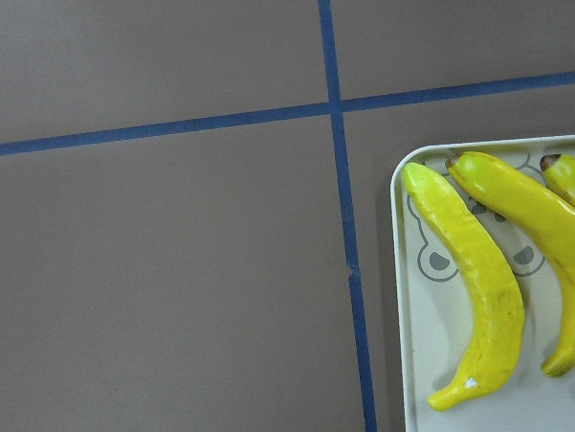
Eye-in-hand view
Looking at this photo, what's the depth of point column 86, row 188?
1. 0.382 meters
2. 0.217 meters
1
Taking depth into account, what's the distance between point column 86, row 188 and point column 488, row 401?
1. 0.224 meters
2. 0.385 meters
2
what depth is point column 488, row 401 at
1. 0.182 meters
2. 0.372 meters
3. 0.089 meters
2
